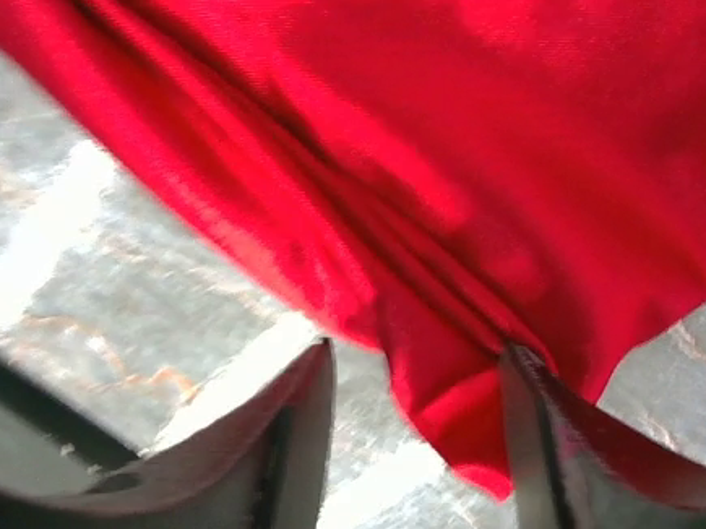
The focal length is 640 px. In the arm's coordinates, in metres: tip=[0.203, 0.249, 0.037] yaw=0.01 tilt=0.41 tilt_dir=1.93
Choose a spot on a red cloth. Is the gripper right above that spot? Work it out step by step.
Red cloth: pixel (473, 114)
Spot straight below the gripper: (421, 346)
Error right in the picture ≈ 0.011 m
Error up in the picture ≈ 0.053 m
Picture right, in the arm's axes = (cos(yaw), sin(yaw)) = (cos(0.01), sin(0.01)) = (1.000, 0.010)
Picture up, in the arm's axes = (-sin(yaw), cos(yaw)) = (-0.010, 1.000)
Move = error right × picture right + error up × picture up = 0.011 × (1.000, 0.010) + 0.053 × (-0.010, 1.000) = (0.010, 0.053) m
Target = tip + move = (0.203, 0.249) + (0.010, 0.053) = (0.213, 0.302) m
Length of the move = √(0.010² + 0.053²) = 0.054 m
Lined up (within 0.02 m)? 0.054 ≥ 0.02, so no
